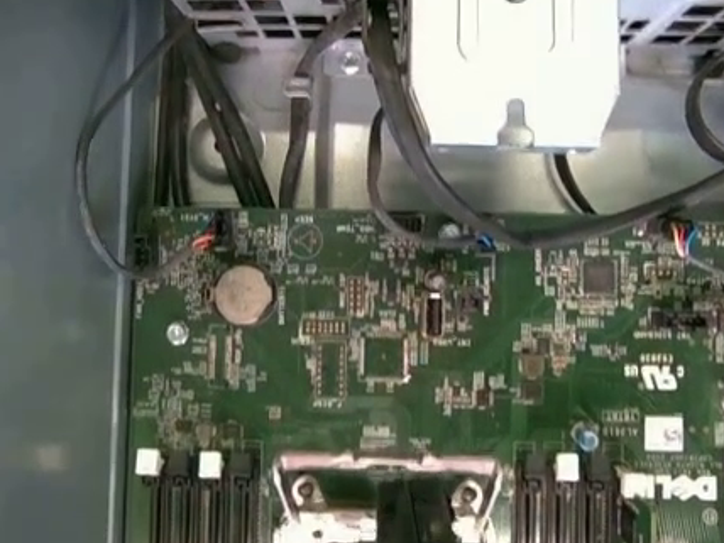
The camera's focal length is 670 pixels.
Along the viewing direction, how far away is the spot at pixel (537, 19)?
Looks like 15.0 cm.
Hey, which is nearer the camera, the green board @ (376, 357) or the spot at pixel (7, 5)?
It looks like the spot at pixel (7, 5) is nearer.
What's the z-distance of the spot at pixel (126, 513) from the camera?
Around 23.8 cm.
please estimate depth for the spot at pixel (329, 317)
The depth is 23.5 cm.
